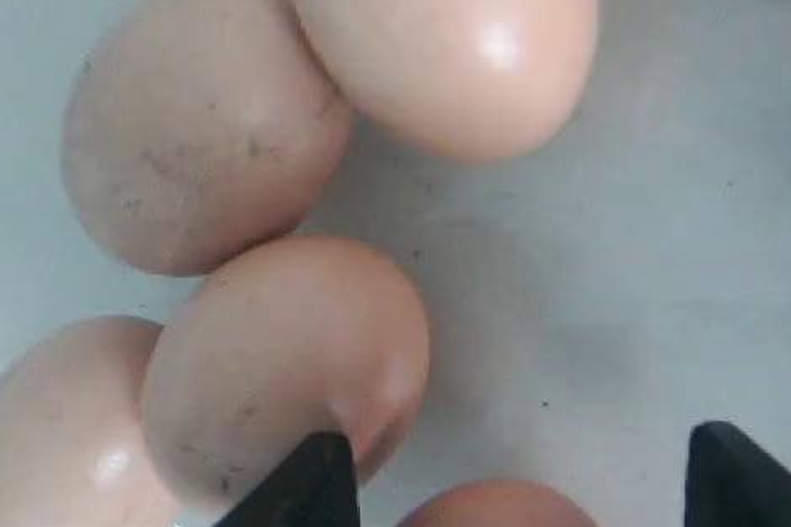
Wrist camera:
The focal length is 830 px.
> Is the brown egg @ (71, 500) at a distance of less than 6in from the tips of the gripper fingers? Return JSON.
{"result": true}
